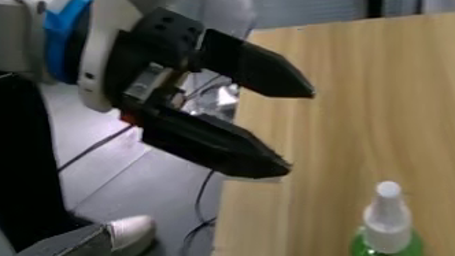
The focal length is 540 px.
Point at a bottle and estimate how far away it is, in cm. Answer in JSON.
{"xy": [385, 247], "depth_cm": 31.0}
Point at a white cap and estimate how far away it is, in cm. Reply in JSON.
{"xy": [385, 216], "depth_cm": 30.1}
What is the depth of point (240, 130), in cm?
27.7
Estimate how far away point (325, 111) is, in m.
0.47
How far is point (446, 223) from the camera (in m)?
0.36
